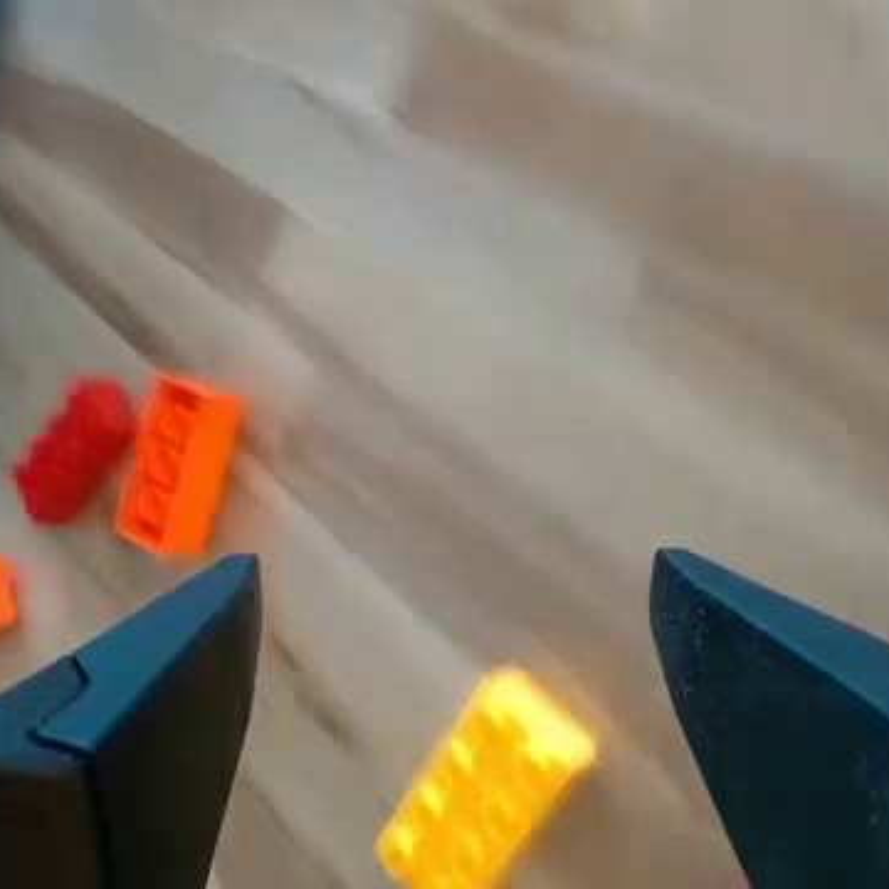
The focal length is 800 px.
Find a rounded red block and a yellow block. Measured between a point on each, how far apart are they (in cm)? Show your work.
Rounded red block: pixel (62, 470), depth: about 33.5 cm
Yellow block: pixel (512, 754), depth: about 21.5 cm
Gap across the image: about 18.5 cm
Depth gap = 33.5 - 21.5 = 12.0 cm
Straight-line distance = sqrt(gap across the image^2 + depth gap^2) = sqrt(18.5^2 + 12.0^2) = 22.1 cm
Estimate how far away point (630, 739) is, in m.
0.214
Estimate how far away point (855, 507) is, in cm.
19.1
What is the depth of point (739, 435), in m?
0.207
